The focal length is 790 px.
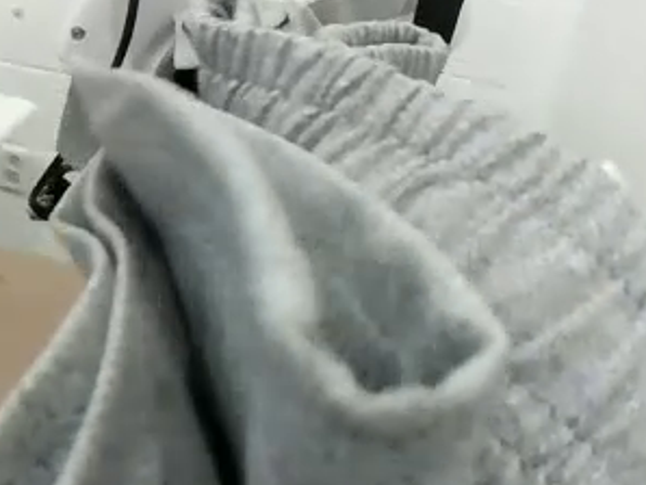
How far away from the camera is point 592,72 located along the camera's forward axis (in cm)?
166.3

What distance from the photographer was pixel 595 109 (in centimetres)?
169.4

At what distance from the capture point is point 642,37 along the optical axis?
1629 millimetres

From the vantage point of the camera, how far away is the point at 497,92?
167.7 centimetres

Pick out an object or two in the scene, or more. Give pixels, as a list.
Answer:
- pants (367, 436)

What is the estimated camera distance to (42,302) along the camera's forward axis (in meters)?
0.694

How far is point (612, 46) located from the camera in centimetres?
164.0
